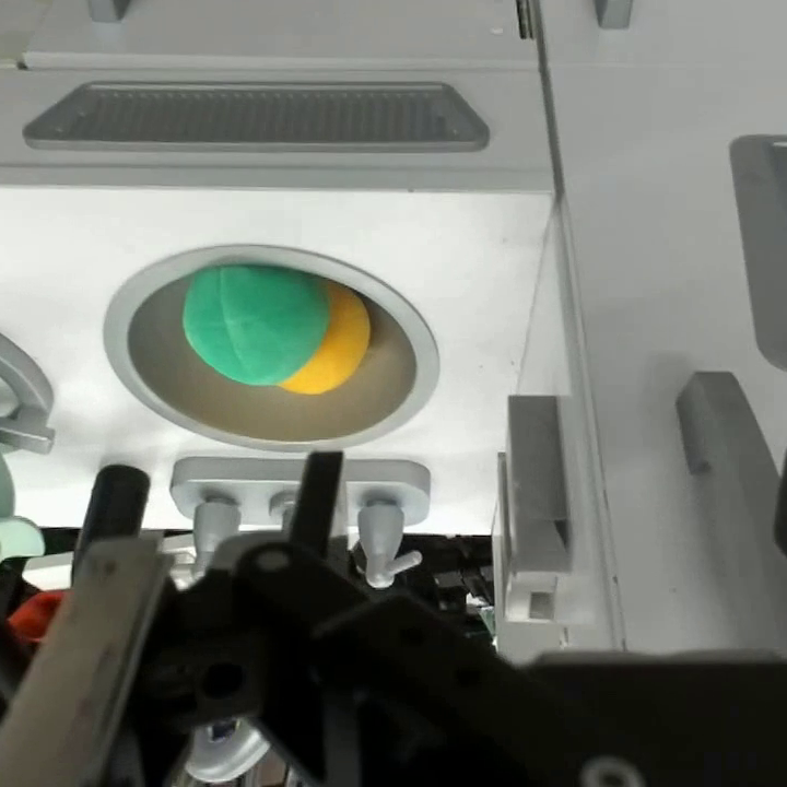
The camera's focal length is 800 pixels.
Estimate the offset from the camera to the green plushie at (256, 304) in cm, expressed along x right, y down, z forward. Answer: (-7.2, -3.9, 34.4)
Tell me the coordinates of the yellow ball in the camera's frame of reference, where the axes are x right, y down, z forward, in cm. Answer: (-4.6, -1.7, 40.8)
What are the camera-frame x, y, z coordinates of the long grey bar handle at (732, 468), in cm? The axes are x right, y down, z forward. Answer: (8.3, 2.0, 21.5)
